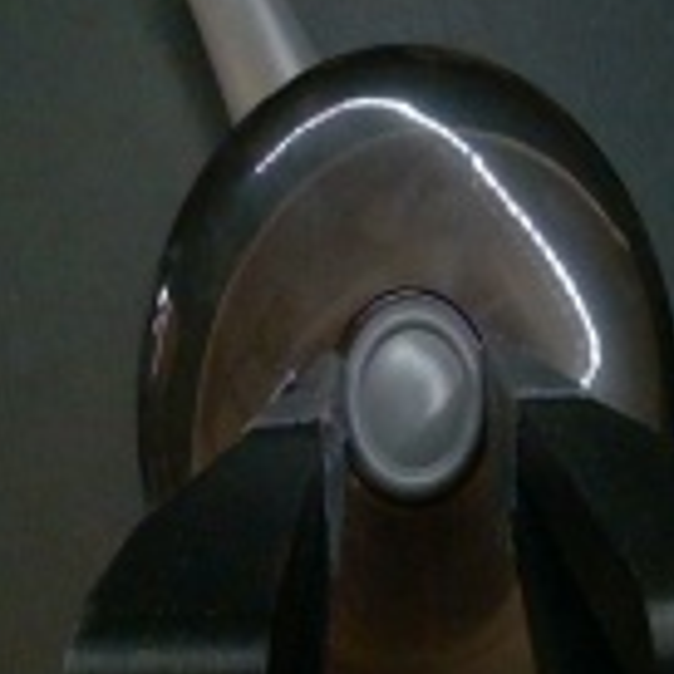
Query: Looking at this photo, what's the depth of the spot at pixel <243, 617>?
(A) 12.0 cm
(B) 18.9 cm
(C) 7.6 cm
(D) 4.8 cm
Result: C
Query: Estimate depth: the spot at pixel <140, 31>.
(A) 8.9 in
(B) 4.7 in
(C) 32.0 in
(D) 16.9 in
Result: A
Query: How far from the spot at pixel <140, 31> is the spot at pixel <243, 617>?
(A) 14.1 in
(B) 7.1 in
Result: B
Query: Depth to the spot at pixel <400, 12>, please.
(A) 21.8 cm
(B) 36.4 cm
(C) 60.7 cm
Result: A
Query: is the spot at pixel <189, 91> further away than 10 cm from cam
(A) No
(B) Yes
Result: B
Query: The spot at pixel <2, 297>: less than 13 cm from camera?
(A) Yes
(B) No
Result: B
